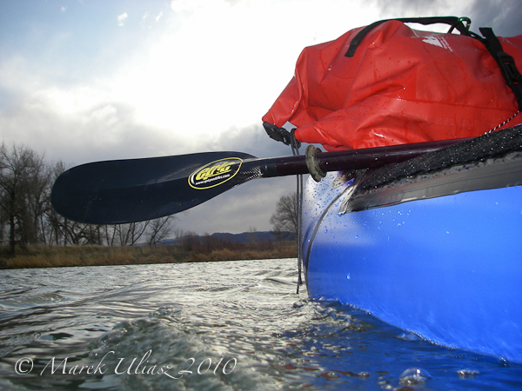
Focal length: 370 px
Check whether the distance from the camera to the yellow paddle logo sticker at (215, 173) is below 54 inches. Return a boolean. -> True
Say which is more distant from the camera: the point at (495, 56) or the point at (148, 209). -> point at (148, 209)
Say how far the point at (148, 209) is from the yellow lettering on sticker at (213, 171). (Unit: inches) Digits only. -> 6.8
